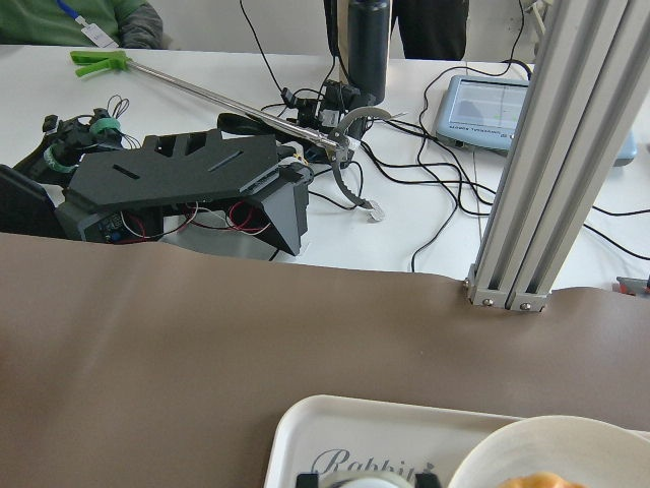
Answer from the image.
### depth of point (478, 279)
41.4 cm

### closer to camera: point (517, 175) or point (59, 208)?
point (517, 175)

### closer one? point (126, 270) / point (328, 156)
point (126, 270)

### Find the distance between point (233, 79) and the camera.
98.2 cm

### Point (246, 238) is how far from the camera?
65.3 cm

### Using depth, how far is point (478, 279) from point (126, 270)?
34.3 cm

